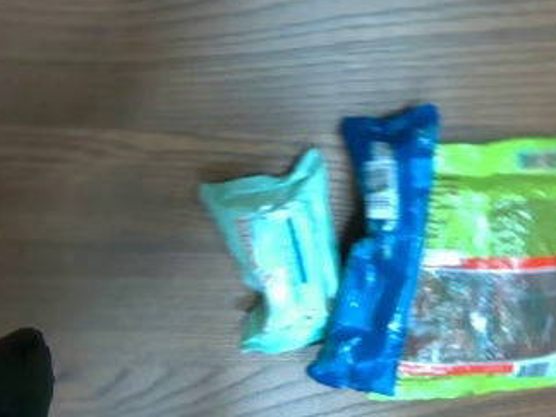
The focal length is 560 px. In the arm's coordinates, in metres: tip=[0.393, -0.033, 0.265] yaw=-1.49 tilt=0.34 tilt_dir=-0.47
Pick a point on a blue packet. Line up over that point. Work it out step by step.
Blue packet: at (390, 143)
Going straight down, the gripper lands at: (258, 146)
Offset right in the picture ≈ 0.078 m
Offset up in the picture ≈ 0.005 m
Picture right, in the arm's axes = (cos(yaw), sin(yaw)) = (cos(-1.49), sin(-1.49)) = (0.081, -0.997)
Picture up, in the arm's axes = (-sin(yaw), cos(yaw)) = (0.997, 0.081)
Move = offset right × picture right + offset up × picture up = 0.078 × (0.081, -0.997) + 0.005 × (0.997, 0.081) = (0.011, -0.077) m
Target = tip + move = (0.393, -0.033) + (0.011, -0.077) = (0.404, -0.110) m
Distance to move = √(0.011² + (-0.077)²) = 0.078 m
Lined up before moving (within 0.02 m)? 0.078 ≥ 0.02, so no
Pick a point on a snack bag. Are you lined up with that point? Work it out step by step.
Snack bag: at (271, 211)
Going straight down, the gripper lands at: (258, 146)
Offset right in the picture ≈ 0.005 m
Offset up in the picture ≈ -0.035 m
Picture right, in the arm's axes = (cos(yaw), sin(yaw)) = (cos(-1.49), sin(-1.49)) = (0.081, -0.997)
Picture up, in the arm's axes = (-sin(yaw), cos(yaw)) = (0.997, 0.081)
Move = offset right × picture right + offset up × picture up = 0.005 × (0.081, -0.997) + (-0.035) × (0.997, 0.081) = (-0.034, -0.008) m
Target = tip + move = (0.393, -0.033) + (-0.034, -0.008) = (0.359, -0.041) m
Distance to move = √((-0.034)² + (-0.008)²) = 0.035 m
Lined up (within 0.02 m)? 0.035 ≥ 0.02, so no
